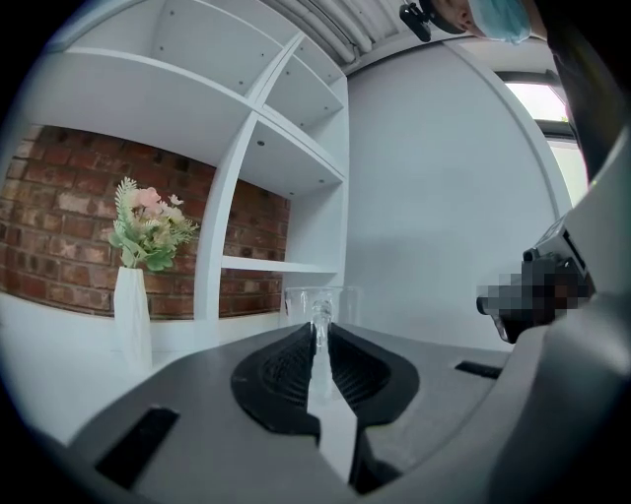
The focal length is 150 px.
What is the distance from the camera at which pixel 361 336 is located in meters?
0.081

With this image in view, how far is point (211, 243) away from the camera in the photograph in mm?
163

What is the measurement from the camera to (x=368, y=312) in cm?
63.2

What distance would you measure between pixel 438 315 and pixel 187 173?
98.2 centimetres

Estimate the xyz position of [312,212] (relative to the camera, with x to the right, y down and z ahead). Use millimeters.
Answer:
(-14, -120, 451)

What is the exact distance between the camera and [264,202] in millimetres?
547

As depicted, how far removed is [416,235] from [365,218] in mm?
258

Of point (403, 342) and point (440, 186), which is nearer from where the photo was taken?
point (403, 342)

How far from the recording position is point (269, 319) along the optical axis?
468 millimetres

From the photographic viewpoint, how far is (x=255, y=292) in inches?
20.40

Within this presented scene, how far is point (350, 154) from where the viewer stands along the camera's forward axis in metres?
0.818

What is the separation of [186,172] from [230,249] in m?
0.284

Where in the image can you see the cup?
(321, 299)

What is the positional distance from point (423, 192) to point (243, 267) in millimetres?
703

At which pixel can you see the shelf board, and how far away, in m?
(266, 263), 0.218 m

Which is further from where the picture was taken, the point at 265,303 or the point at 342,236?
the point at 265,303

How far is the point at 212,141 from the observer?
0.249 metres

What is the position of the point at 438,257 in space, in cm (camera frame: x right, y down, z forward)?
(46.3, 2.6, 47.4)

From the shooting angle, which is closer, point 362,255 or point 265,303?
point 265,303
